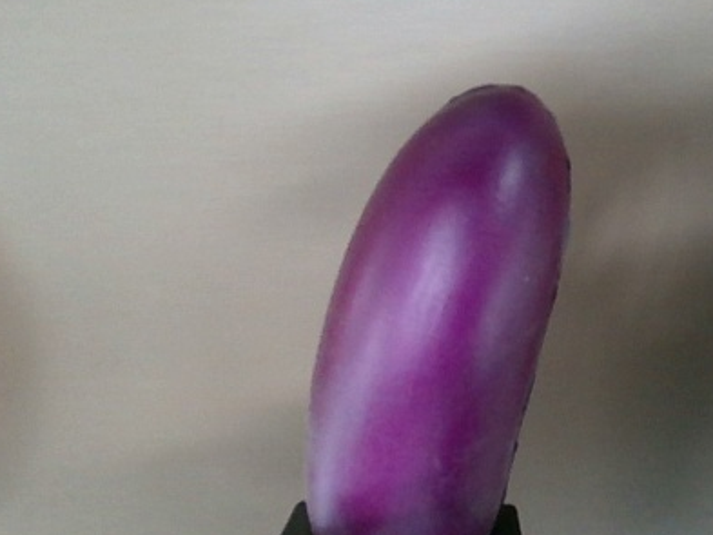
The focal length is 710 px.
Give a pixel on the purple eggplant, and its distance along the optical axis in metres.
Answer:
[434,361], 0.109 metres

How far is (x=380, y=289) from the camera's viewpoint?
0.113 metres

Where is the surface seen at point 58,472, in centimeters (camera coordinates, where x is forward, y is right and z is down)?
(25.7, -10.2, 7.1)

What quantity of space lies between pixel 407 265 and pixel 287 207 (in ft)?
0.324

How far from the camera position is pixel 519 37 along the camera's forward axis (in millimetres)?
172

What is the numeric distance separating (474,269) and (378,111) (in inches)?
3.64

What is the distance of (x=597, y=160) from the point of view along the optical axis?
177 mm

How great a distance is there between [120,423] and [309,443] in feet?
0.439

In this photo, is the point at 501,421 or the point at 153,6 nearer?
the point at 501,421

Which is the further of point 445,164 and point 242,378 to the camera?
point 242,378

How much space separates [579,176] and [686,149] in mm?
28

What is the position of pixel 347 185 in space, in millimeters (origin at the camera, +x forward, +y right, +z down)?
(197, -2, -22)

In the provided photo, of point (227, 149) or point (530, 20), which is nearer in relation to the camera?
point (530, 20)

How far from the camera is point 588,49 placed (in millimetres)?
169

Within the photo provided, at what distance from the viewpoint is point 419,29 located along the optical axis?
0.585 feet

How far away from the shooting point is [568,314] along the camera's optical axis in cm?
19.1

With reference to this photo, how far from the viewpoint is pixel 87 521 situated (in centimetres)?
26.2

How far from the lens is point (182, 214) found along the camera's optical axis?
212 mm
